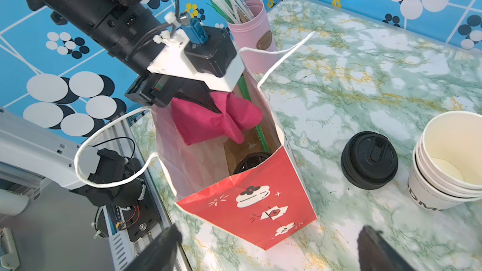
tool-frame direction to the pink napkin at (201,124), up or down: down
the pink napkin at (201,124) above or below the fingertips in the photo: above
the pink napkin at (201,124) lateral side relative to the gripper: left
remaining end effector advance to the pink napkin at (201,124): 0.217 metres
